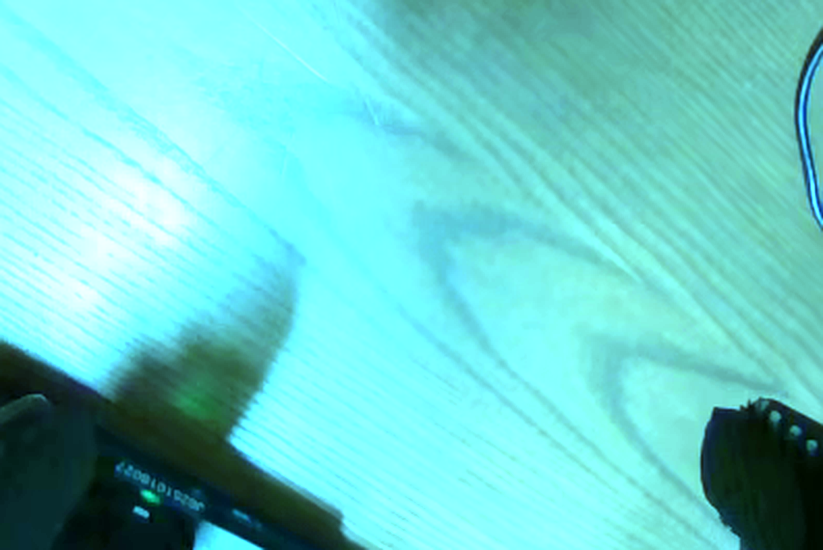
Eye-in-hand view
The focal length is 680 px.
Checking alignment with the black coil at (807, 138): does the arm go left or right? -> right
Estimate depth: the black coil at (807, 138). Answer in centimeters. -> 30.3 cm
